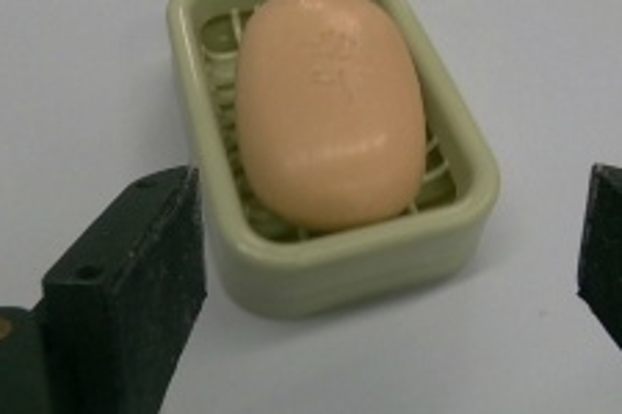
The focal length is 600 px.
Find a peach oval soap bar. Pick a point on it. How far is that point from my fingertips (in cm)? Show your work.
Where the fingertips would meet: at (380, 211), depth ≈ 11.4 cm
Peach oval soap bar: at (330, 106), depth ≈ 17.2 cm
Ahead = object depth − fingertip depth = 17.2 − 11.4 = 5.8 cm
Right of the fingertips ≈ -0.9 cm
Down from the fingertips ≈ -2.6 cm
Total distance = √(ahead² + right² + down²) = √(5.8² + (-0.9)² + (-2.6)²) = 6.4 cm
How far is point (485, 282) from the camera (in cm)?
19.1
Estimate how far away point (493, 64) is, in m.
0.25
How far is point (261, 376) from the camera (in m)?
0.17
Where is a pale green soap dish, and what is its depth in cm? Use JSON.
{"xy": [366, 258], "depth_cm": 16.3}
